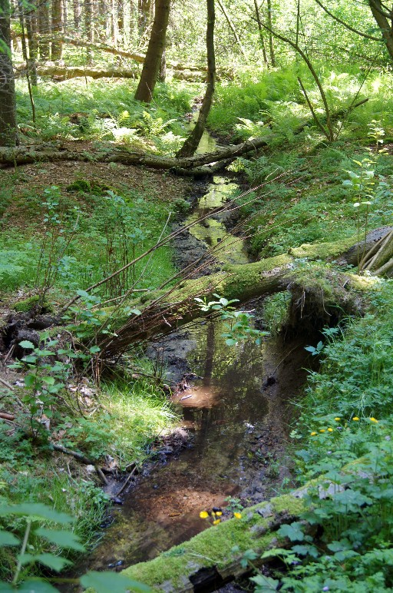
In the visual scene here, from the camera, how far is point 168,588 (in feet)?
8.41

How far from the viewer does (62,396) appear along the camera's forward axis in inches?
185

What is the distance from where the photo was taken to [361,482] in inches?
106

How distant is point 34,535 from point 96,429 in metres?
1.14

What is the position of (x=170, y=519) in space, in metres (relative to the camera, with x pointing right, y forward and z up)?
(-0.20, 3.89, -1.72)

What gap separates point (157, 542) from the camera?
3650 mm

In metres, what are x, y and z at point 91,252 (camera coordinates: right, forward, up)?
(-1.71, 8.25, 0.72)

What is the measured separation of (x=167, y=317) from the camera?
5496 mm

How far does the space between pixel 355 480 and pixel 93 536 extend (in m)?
2.06

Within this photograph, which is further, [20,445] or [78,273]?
[78,273]

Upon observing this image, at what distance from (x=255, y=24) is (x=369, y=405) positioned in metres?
22.9

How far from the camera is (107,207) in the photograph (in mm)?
9586

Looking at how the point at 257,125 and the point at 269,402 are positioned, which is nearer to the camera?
the point at 269,402

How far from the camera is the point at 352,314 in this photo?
17.5 feet

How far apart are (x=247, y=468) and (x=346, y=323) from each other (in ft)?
6.01

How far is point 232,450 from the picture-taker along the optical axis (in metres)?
4.70

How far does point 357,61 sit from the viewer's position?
15.3 meters

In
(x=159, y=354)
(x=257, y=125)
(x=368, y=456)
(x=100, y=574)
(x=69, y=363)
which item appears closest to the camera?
(x=100, y=574)

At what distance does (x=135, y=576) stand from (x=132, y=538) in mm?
1164

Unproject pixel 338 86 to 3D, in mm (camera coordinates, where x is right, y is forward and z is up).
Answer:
(4068, 14422, 5997)

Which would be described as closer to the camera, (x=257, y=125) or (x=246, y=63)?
(x=257, y=125)

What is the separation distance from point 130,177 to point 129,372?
724 centimetres

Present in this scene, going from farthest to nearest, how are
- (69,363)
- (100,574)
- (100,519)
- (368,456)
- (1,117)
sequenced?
(1,117) → (69,363) → (100,519) → (368,456) → (100,574)
